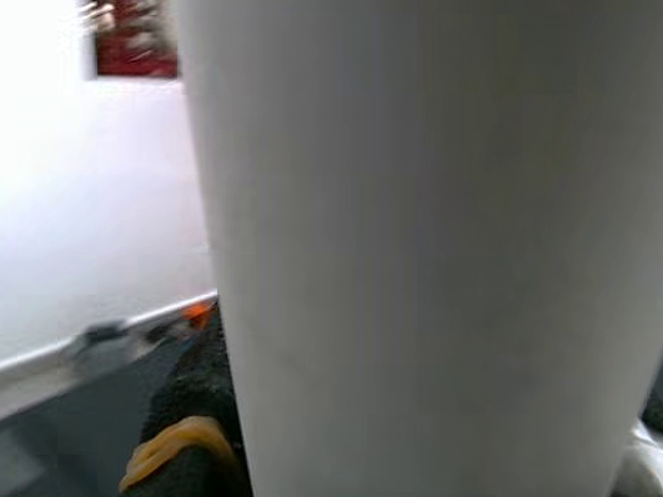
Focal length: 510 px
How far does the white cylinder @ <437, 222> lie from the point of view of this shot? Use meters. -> The camera is 0.042 m from the white cylinder @ <437, 222>.
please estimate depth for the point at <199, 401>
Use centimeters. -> Close to 6.7 cm.
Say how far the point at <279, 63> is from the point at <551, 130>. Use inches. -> ~0.9 in
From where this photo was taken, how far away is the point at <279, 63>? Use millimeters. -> Roughly 40 mm.
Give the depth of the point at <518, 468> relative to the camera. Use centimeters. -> Roughly 5.8 cm.
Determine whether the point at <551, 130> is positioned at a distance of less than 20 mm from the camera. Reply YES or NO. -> NO
